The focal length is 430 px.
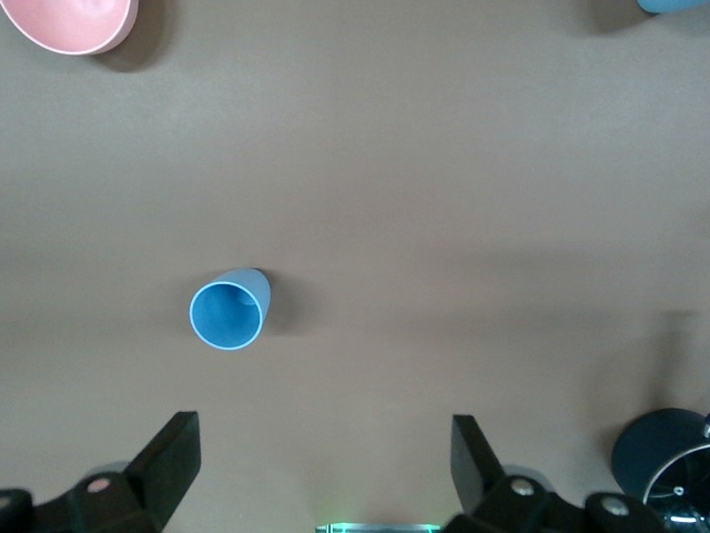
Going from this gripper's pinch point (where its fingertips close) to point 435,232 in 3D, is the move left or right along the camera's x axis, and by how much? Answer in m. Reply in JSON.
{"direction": "right", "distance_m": 0.109}

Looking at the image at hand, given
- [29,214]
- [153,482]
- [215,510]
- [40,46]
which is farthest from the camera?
[215,510]

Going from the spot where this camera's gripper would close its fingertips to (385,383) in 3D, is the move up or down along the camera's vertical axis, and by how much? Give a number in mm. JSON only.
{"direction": "down", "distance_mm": 101}

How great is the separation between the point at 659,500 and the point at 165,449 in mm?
704

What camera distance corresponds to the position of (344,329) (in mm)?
576

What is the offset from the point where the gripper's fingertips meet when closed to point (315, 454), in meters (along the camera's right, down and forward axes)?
(-0.051, 0.214, 0.464)

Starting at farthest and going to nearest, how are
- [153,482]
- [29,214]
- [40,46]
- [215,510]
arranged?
[215,510] → [29,214] → [40,46] → [153,482]

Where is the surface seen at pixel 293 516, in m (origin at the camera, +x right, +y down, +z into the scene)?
(-0.099, 0.384, 0.658)

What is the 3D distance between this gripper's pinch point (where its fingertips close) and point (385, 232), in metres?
0.396

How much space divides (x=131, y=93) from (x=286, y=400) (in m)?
0.437

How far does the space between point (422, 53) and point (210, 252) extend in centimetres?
35.2

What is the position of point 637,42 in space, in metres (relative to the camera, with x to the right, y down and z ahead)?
(0.321, -0.259, 0.489)

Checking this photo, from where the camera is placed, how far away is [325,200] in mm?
533

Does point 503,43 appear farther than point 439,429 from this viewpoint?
No

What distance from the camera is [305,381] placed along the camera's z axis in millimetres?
596

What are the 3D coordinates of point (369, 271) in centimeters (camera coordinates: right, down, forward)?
(1.6, 0.4, 55.6)

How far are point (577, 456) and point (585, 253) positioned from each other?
0.310 meters

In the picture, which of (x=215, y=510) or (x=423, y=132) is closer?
(x=423, y=132)

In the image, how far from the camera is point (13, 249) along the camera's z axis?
547mm

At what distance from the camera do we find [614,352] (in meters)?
0.587

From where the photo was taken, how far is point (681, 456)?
1.746 feet

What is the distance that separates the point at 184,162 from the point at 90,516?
48.8 cm

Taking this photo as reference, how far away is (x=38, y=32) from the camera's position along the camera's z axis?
1.486 feet

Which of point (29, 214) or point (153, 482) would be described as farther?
point (29, 214)

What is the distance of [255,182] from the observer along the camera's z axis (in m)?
0.527

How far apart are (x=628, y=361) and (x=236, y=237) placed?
55.7 cm

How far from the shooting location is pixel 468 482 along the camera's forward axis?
12.5 centimetres
